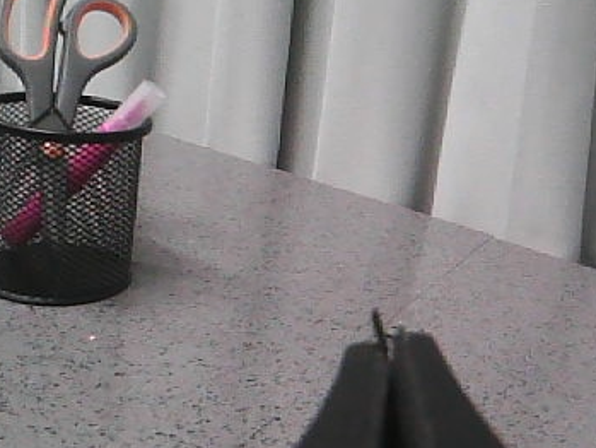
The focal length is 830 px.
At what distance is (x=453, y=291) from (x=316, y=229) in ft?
0.414

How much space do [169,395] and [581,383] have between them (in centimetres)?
22.4

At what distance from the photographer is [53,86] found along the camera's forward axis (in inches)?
20.03

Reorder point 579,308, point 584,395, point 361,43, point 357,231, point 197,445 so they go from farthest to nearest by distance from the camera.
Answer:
1. point 361,43
2. point 357,231
3. point 579,308
4. point 584,395
5. point 197,445

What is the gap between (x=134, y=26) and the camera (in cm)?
53.5

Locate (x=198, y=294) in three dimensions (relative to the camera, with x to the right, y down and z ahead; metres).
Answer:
(-0.057, 0.041, 0.500)

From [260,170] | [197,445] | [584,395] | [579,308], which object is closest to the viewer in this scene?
[197,445]

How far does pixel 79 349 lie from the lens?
42.5cm

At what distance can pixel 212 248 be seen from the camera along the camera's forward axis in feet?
1.872

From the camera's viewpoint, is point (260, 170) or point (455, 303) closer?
point (455, 303)

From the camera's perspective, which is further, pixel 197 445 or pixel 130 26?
pixel 130 26

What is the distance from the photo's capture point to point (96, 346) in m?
0.431

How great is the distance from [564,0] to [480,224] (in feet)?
0.641

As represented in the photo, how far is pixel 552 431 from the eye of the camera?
0.407 metres

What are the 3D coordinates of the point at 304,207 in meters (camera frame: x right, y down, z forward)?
(0.006, -0.013, 0.681)

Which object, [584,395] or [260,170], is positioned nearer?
[584,395]

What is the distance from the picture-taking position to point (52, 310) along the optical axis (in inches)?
18.08

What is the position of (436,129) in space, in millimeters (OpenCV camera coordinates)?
(122, -84, 730)

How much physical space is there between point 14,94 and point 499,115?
1.188ft

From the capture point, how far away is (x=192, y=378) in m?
0.412

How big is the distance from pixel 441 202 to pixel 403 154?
0.054m

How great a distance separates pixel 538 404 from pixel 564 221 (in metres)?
0.267

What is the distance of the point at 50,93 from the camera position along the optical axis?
49.9cm
